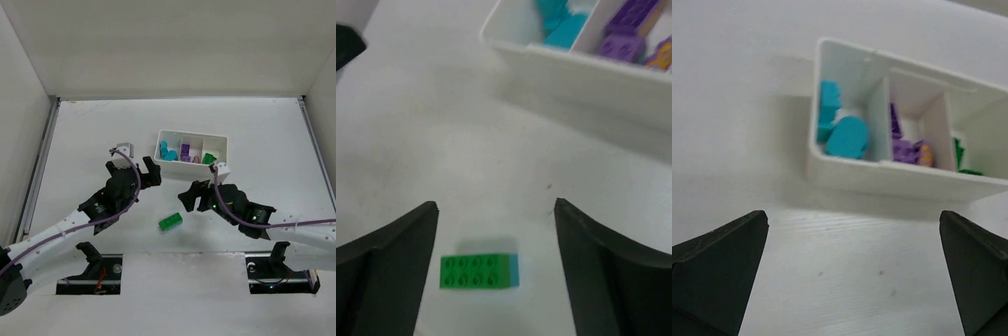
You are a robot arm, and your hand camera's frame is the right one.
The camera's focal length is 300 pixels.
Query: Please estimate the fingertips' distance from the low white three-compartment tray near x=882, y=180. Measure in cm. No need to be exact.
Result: 16 cm
